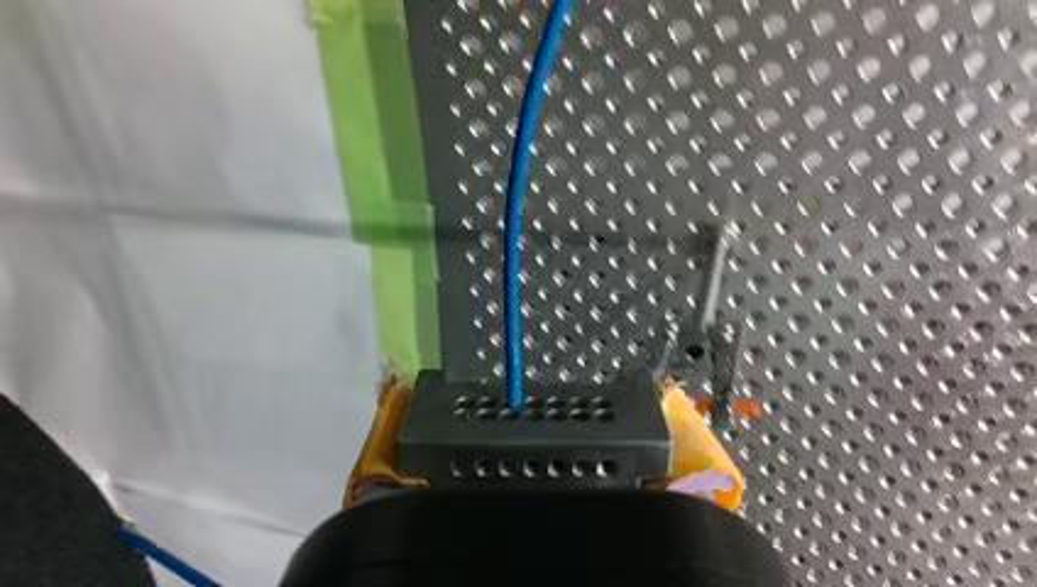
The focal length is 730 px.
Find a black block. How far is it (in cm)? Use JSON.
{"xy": [534, 424], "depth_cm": 11.3}
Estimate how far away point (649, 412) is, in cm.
11.7
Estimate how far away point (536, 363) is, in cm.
42.2
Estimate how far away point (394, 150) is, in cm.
39.5
